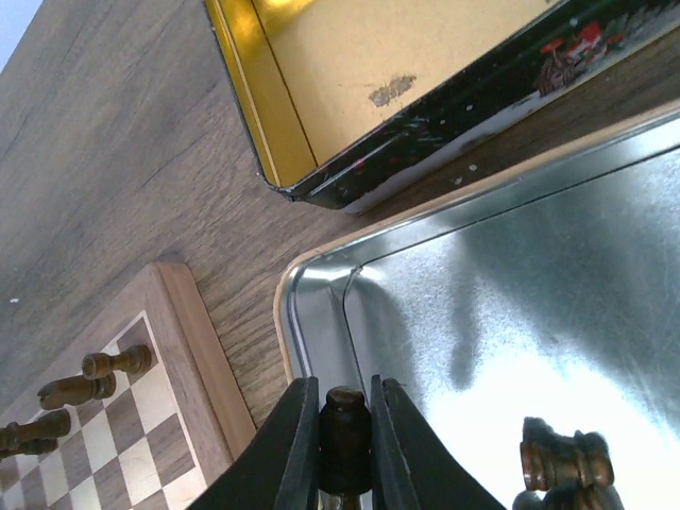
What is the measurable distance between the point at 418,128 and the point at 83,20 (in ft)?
1.174

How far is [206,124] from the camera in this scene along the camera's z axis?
261 mm

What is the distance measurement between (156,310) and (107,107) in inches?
7.38

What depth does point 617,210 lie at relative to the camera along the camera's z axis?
144mm

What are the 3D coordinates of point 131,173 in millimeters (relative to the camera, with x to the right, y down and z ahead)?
(-150, -59, 300)

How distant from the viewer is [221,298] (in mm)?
244

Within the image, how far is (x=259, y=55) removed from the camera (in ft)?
0.699

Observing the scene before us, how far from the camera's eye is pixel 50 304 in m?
0.347

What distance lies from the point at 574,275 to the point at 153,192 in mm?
257

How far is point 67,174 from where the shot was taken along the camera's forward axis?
34.7 cm

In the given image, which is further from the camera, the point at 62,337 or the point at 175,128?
the point at 62,337

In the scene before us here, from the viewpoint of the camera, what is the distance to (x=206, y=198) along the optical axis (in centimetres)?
25.7

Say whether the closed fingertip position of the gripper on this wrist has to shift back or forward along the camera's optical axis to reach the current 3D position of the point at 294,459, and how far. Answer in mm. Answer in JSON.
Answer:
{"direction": "back", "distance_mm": 35}

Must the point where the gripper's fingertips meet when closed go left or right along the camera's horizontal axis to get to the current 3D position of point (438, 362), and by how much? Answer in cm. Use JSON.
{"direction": "right", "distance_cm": 4.0}

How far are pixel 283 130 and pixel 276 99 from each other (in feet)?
0.073

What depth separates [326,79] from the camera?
0.694 feet

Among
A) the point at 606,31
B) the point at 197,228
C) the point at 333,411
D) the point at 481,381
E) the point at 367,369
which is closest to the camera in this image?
the point at 333,411

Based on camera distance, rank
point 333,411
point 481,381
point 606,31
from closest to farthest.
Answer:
1. point 333,411
2. point 606,31
3. point 481,381

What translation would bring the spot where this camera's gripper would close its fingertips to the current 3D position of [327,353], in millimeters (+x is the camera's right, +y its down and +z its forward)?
(-6, 6, 76)

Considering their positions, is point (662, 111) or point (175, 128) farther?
point (175, 128)

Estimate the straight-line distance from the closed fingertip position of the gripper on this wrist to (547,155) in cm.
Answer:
8.2

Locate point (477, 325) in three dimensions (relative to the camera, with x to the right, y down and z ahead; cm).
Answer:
(5.6, 2.8, 16.6)

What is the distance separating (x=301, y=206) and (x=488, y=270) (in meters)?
0.101

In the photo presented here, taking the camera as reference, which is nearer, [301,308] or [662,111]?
[662,111]

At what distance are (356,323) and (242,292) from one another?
77mm

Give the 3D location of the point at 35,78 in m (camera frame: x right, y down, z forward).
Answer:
(-0.288, -0.168, 0.390)

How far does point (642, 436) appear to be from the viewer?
13.7 centimetres
